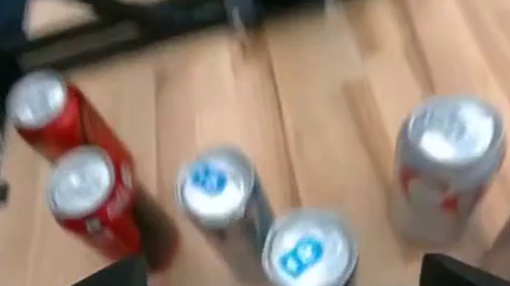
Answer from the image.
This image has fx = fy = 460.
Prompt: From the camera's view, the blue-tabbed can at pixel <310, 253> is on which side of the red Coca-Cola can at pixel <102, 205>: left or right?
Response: right

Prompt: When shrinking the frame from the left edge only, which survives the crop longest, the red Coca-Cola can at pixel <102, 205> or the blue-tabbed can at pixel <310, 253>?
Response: the blue-tabbed can

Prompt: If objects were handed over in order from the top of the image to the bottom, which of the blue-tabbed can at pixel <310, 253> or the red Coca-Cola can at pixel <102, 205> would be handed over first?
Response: the red Coca-Cola can

